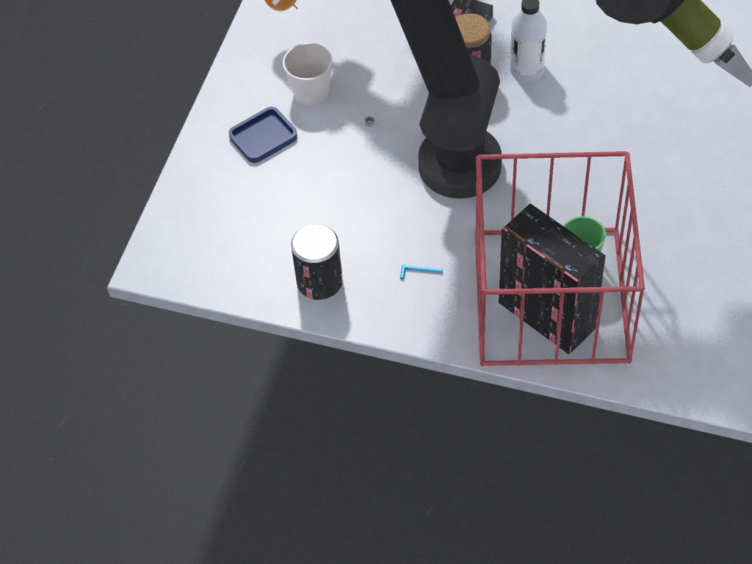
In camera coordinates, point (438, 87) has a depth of 2.4 meters.
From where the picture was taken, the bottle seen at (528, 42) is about 2.6 meters away.
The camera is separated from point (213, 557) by 3.0 meters.
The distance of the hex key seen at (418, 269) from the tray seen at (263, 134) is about 0.4 meters.
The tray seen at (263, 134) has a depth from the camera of 2.6 meters.
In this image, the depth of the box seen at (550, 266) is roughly 2.2 meters.
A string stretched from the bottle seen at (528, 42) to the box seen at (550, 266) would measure 0.5 meters.
